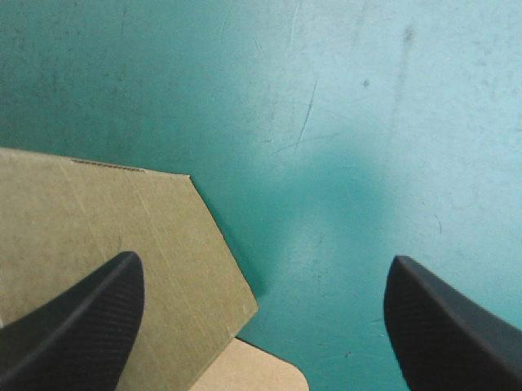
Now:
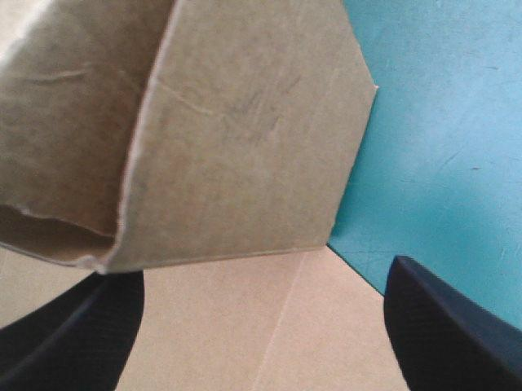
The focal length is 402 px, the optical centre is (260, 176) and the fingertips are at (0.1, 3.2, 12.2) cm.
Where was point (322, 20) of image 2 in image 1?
[100, 191]
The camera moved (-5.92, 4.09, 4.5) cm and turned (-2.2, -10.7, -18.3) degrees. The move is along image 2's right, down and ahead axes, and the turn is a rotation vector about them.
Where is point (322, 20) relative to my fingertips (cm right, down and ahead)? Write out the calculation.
In image 1: (100, 191)
Lens distortion: small
Without the rotation = (100, 191) rotated by (2.2, 10.7, 18.3) degrees = (186, 139)
Shift in x = 186 - 322 = -136 px
Pixels from centre = 186 - 260 = -74 px
Depth = (focal length * move right - pixels from centre * move ahead) / shift = (402 * (-5.92) - (-74) * 4.5) / (-136) = (-2379.84 - (-333)) / (-136) = -2046.84 / (-136) = 15.1 cm
Right of the camera = (x - centre x) * depth / focal length = (322 - 260) * 15.1 / 402 = 2.3 cm
Down from the camera = (y - centre y) * depth / focal length = (20 - 176) * 15.1 / 402 = -5.9 cm
Offset = (right, down, depth) - fingertips = (2.3, -5.9, 15.1) - (0.1, 3.2, 12.2) = (2.2, -9.1, 2.9) cm
Would closing now pinch that exact spot? no
